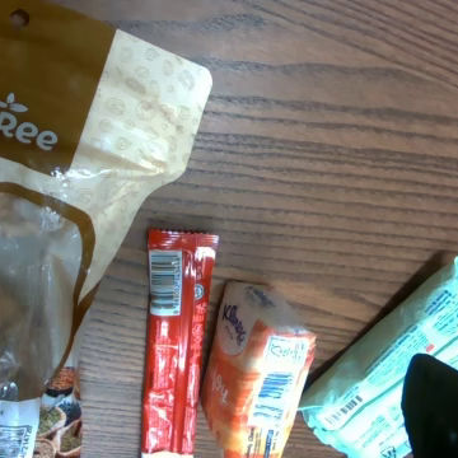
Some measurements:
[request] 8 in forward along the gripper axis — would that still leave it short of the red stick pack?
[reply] no
